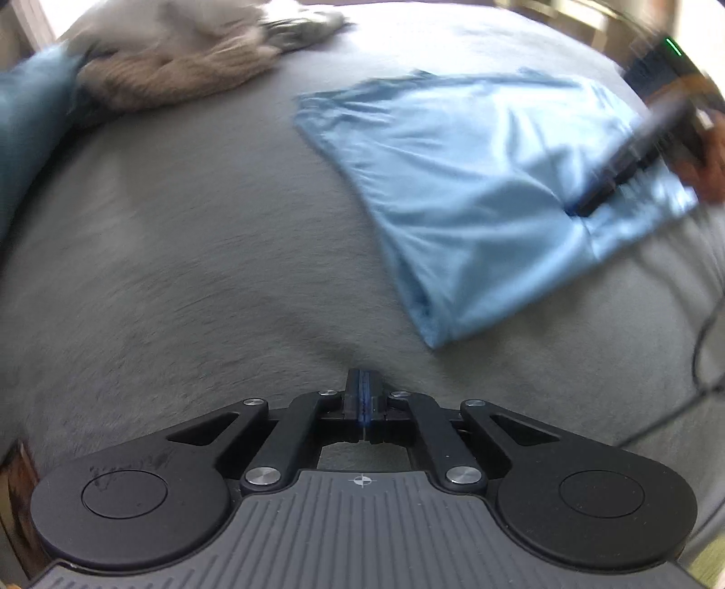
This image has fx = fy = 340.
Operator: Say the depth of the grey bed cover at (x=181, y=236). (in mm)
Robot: ~218 millimetres
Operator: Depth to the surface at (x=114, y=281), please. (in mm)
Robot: ~198 millimetres
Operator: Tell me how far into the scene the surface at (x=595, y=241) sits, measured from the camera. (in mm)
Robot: ~205 millimetres
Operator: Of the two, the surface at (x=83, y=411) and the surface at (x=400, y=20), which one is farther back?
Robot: the surface at (x=400, y=20)
